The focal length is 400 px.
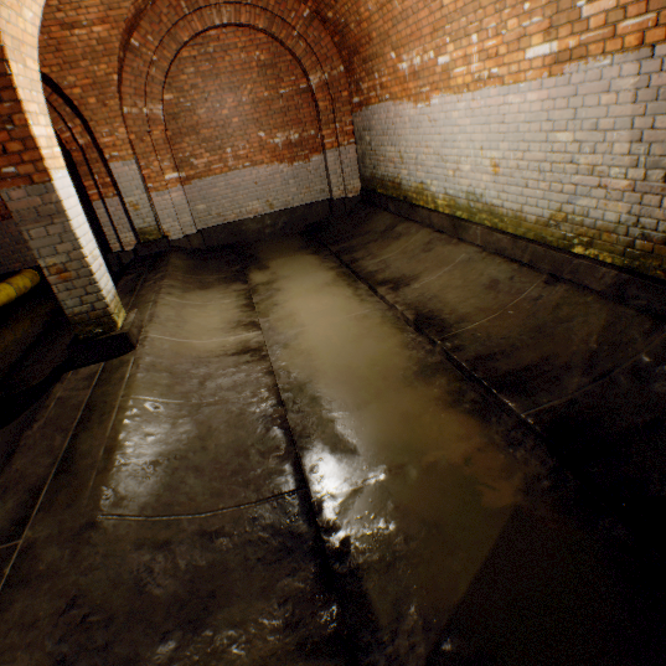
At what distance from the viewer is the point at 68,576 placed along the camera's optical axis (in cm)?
207

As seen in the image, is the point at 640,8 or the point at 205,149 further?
the point at 205,149

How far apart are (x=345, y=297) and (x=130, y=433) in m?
3.41

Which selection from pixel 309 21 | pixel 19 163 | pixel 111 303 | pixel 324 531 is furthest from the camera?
pixel 309 21

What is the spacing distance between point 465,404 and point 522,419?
473 millimetres

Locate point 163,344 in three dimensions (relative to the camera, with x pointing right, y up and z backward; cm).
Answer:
(-194, -12, -443)

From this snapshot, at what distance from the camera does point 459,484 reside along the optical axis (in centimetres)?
277

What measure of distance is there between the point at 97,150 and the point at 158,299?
159 inches

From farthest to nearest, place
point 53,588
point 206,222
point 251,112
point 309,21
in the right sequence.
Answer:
1. point 206,222
2. point 251,112
3. point 309,21
4. point 53,588

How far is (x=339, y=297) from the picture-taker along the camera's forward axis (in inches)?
225

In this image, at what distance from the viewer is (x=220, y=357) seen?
4.40 metres

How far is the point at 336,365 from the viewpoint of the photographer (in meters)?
4.22

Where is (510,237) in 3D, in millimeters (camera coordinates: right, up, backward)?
(2039, 1117, -4648)

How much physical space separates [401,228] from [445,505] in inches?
201

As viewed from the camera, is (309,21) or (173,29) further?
(309,21)

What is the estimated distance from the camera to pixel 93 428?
3.13 m

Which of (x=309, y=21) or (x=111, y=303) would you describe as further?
(x=309, y=21)

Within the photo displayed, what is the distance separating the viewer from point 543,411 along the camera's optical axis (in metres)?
3.04

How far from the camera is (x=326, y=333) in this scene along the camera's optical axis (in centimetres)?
486

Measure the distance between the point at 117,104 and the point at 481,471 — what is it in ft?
26.4

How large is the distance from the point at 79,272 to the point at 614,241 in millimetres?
4989

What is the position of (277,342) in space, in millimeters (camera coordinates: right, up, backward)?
(-693, -110, -4846)

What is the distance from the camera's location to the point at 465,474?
9.29 feet
